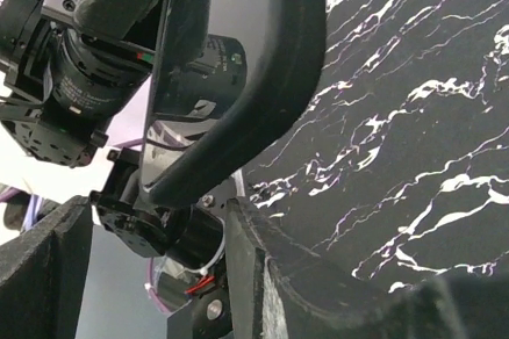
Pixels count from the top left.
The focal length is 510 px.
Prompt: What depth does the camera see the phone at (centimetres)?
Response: 10.2

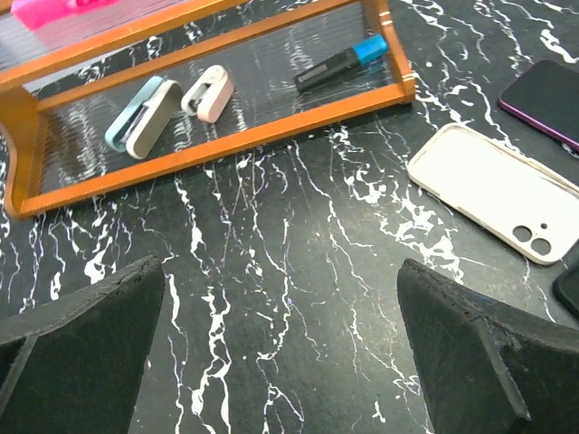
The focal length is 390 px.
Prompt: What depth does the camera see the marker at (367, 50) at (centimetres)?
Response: 41.8

